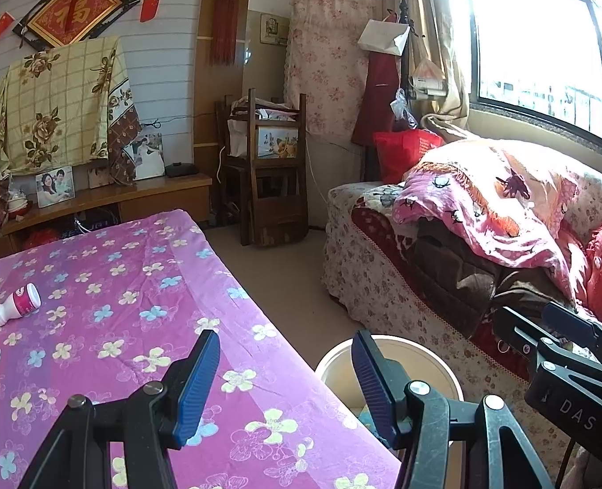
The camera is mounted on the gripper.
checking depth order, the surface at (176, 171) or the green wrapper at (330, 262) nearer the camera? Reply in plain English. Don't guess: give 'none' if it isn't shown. none
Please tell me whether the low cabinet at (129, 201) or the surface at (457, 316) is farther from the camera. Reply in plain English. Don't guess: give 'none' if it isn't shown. The low cabinet at (129, 201) is the farther one.
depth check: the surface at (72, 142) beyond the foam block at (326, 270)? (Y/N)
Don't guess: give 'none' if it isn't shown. none
